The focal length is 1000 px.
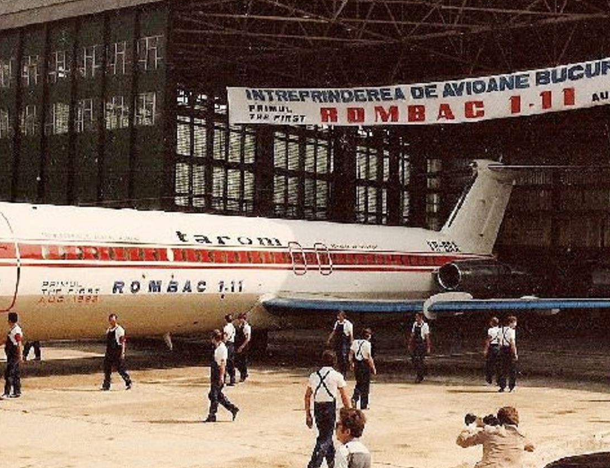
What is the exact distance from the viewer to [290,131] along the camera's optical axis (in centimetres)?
4656

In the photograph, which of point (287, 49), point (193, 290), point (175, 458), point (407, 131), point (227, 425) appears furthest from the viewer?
point (407, 131)

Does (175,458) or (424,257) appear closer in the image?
(175,458)

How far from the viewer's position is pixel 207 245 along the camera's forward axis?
2607 centimetres

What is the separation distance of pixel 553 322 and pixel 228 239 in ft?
101

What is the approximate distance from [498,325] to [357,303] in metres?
5.41

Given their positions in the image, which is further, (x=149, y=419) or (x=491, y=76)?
(x=491, y=76)

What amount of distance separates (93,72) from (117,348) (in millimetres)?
16956

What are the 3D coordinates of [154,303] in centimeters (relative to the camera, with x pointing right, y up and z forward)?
(-367, -170, 2432)

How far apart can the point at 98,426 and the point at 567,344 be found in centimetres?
3059

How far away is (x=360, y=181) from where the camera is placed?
50.8 metres

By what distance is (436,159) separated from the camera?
56.0 metres

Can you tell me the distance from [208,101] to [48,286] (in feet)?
72.4

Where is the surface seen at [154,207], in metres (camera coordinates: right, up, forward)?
(-5.01, 0.90, 33.33)

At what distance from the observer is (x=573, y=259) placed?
5121 centimetres

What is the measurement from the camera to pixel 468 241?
37378 mm

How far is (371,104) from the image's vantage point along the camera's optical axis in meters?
33.2

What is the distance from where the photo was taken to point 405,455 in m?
14.6

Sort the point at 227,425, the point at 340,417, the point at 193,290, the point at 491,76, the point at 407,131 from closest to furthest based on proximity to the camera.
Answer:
the point at 340,417 < the point at 227,425 < the point at 193,290 < the point at 491,76 < the point at 407,131

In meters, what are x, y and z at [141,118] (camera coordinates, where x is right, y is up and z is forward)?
(-5.57, 3.92, 33.95)

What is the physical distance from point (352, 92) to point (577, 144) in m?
24.2

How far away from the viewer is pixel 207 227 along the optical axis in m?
26.8

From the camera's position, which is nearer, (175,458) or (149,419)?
(175,458)
